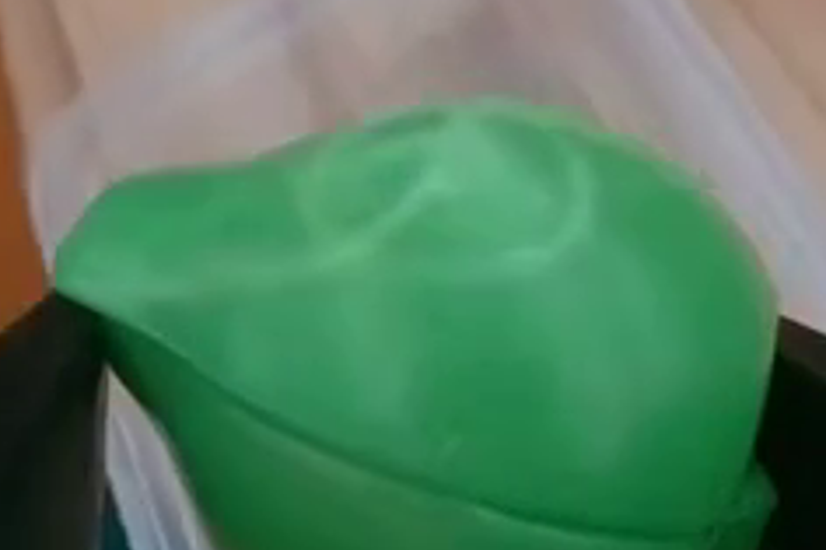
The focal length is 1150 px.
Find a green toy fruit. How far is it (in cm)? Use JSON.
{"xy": [421, 415], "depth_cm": 7.7}
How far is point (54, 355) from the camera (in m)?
0.091
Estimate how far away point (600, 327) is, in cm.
7.8
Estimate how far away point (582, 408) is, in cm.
7.7
